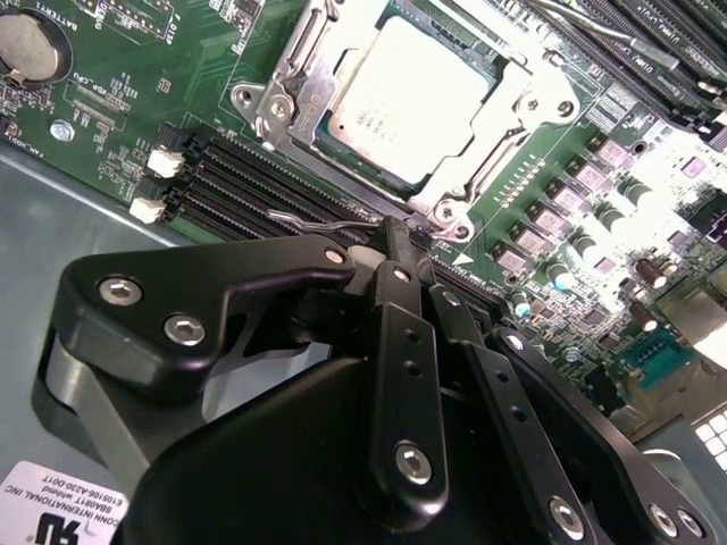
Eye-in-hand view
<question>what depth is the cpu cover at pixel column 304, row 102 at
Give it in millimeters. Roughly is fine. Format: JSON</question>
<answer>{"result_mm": 149}</answer>
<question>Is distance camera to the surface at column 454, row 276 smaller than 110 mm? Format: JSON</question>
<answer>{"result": false}</answer>
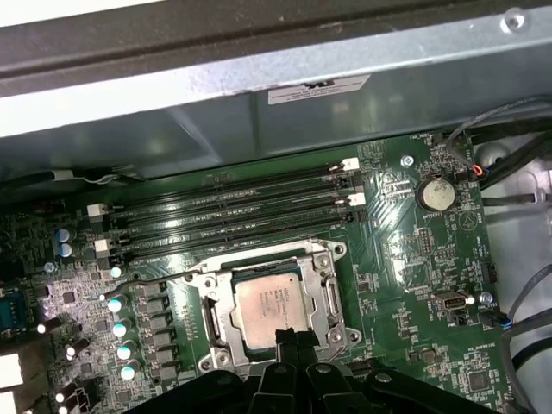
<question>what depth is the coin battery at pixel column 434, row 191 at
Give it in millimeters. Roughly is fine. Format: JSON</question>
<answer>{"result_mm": 211}</answer>
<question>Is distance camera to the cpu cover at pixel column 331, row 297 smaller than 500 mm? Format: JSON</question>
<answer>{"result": true}</answer>
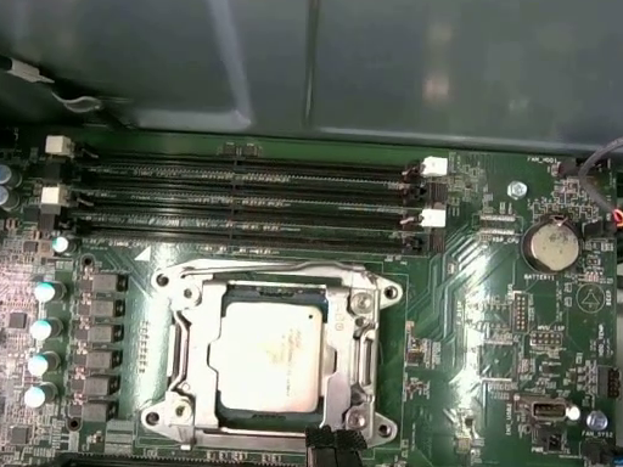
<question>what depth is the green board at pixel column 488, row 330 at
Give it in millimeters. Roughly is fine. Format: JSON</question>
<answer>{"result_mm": 201}</answer>
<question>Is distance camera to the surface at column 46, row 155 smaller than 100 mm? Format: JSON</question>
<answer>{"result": false}</answer>
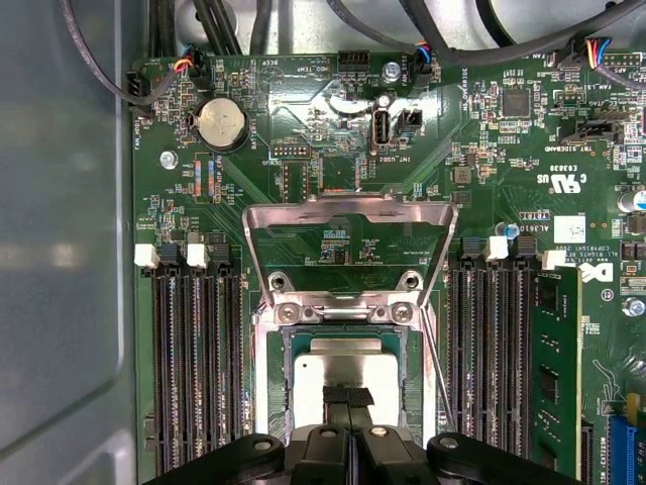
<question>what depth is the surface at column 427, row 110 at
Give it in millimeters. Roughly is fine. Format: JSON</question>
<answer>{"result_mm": 168}</answer>
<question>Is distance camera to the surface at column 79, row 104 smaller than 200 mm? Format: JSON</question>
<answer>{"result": true}</answer>
